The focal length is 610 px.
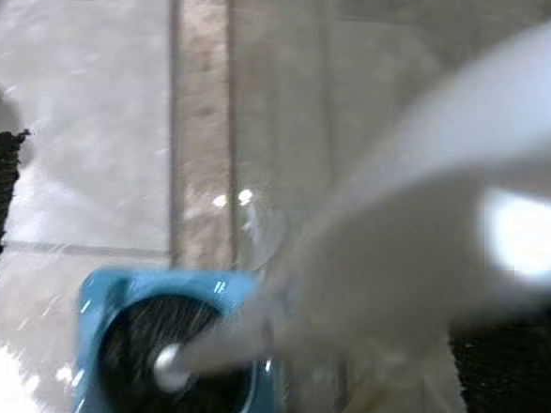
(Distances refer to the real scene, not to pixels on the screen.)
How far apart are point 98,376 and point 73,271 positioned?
0.19 meters

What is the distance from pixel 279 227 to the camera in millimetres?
475

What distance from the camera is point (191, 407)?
309mm

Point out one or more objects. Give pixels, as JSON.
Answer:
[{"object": "toilet brush", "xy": [491, 179]}]

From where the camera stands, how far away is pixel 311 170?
529 millimetres

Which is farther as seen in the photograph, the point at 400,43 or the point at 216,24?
the point at 400,43

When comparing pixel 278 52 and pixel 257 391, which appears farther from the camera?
pixel 278 52

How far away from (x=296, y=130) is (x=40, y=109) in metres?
0.22

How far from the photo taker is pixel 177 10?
506 mm

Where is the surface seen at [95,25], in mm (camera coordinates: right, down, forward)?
(-163, -165, 527)

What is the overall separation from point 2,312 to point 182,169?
0.584 feet

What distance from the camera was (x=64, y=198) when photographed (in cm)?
47.6

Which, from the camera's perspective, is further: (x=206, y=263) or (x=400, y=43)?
(x=400, y=43)

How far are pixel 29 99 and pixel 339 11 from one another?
302 millimetres

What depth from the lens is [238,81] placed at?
1.632 feet

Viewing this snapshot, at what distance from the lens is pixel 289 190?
0.51m

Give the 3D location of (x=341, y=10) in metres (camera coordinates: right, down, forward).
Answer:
(0.059, -0.187, 0.594)

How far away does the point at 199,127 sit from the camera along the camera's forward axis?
481 mm
